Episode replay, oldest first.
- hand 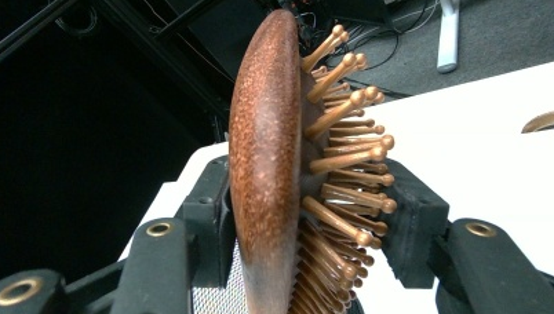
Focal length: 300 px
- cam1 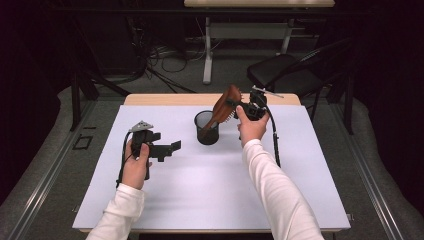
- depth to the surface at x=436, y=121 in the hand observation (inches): 11.9
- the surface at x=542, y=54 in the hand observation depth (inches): 37.8
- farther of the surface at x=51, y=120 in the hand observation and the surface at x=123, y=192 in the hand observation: surface at x=123, y=192 in the hand observation
